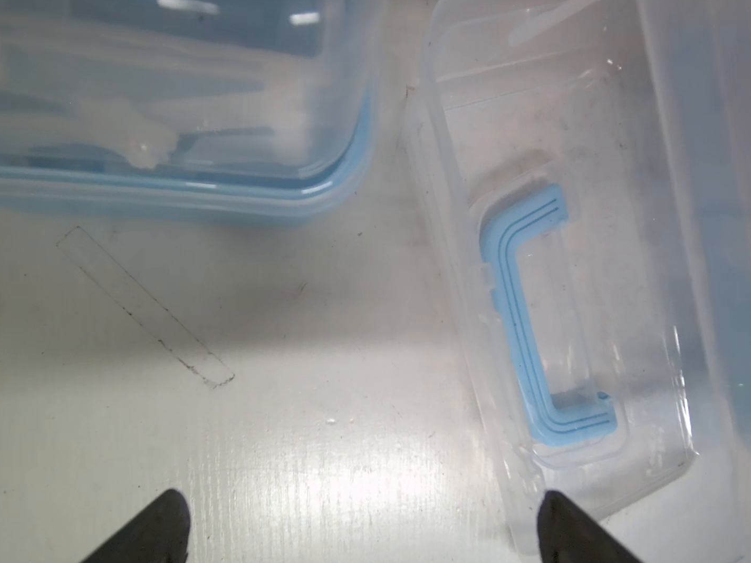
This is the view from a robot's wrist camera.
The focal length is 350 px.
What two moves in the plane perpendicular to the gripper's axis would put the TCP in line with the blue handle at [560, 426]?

right 11.5 centimeters / down 6.3 centimeters

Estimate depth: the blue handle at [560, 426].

20.8 centimeters

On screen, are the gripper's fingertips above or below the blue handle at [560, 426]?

below

